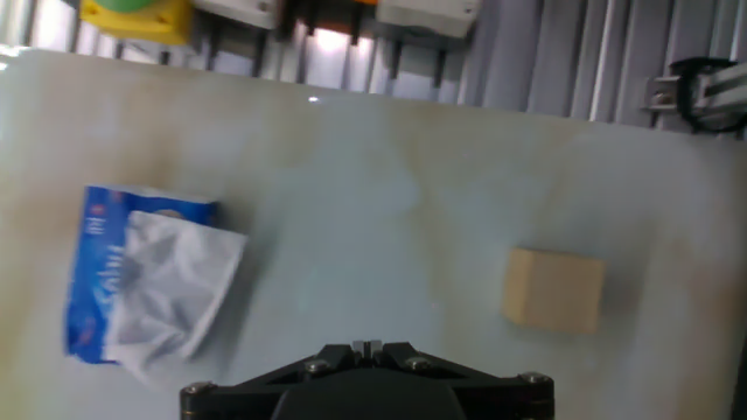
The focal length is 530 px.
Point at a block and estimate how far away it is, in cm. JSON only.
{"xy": [553, 280], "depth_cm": 41.3}
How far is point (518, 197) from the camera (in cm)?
47.2
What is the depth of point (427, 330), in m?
0.467
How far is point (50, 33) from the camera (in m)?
0.460
